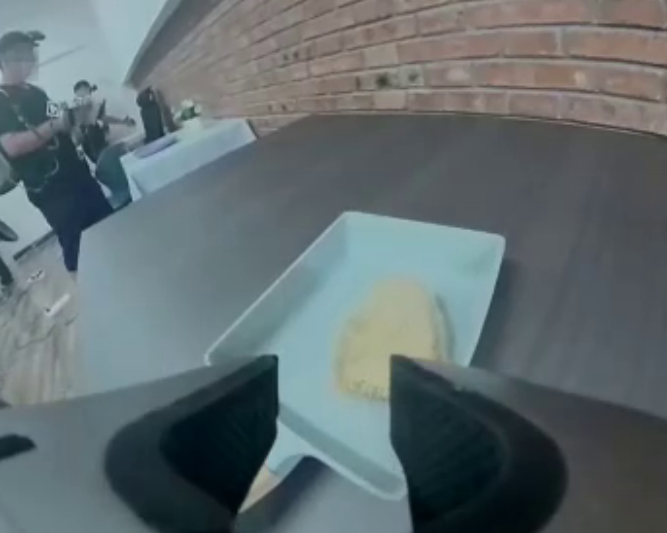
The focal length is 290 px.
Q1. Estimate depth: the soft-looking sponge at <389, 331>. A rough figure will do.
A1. The range from the camera to the soft-looking sponge at <389, 331> is 8 inches.

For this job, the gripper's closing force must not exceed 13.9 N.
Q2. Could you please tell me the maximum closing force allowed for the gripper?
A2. The maximum closing force allowed is 13.9 N.

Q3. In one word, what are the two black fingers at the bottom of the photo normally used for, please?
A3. Gripping

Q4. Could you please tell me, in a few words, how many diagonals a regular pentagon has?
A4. It has five diagonals.

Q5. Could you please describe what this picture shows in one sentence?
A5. A black gripper is held over a light blue, shallow pan-like tray holding a pale yellow item on a dark surface, with a brick wall and people in the background.

